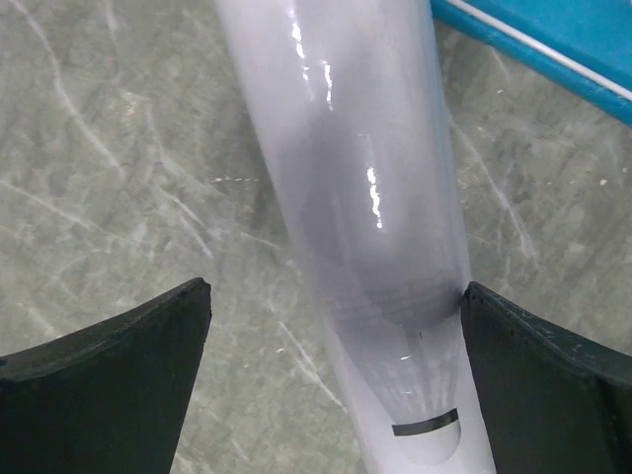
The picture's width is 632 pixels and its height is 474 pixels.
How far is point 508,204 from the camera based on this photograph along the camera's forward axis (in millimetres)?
198

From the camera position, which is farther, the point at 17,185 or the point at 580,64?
the point at 17,185

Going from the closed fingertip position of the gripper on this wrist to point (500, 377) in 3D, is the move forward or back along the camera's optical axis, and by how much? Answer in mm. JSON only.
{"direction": "back", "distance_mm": 44}

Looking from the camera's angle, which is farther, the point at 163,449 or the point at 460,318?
the point at 460,318

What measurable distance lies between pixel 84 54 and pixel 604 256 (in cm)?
26.1

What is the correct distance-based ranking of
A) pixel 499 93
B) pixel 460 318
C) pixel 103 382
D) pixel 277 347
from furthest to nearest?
pixel 277 347 > pixel 499 93 > pixel 460 318 > pixel 103 382

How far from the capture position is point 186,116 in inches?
7.68

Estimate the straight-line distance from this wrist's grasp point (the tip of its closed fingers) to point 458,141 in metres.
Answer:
0.094

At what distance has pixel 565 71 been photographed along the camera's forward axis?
16.5cm

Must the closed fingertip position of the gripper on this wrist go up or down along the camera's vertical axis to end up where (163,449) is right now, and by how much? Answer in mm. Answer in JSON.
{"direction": "down", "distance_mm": 38}

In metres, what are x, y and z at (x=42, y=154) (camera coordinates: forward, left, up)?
(0.206, 0.124, 0.038)

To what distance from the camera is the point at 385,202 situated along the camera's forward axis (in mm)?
131

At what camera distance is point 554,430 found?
77 mm

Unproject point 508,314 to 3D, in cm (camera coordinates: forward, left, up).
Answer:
(10.4, -4.9, -2.0)

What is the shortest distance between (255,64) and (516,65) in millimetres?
118

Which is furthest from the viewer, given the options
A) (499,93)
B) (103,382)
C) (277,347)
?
(277,347)

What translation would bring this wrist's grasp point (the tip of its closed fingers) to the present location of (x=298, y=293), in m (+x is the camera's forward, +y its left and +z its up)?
(0.072, 0.016, -0.011)

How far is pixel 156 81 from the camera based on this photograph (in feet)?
0.626

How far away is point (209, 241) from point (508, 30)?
16.1cm

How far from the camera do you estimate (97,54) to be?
189mm

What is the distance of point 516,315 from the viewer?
4.07 inches

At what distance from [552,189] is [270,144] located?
140mm

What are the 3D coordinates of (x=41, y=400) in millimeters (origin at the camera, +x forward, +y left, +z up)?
(72, 44, -26)

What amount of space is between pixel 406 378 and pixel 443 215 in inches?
2.31

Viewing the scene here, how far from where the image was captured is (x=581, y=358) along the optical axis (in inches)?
3.05

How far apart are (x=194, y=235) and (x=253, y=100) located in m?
0.097

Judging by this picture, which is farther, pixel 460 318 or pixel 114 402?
pixel 460 318
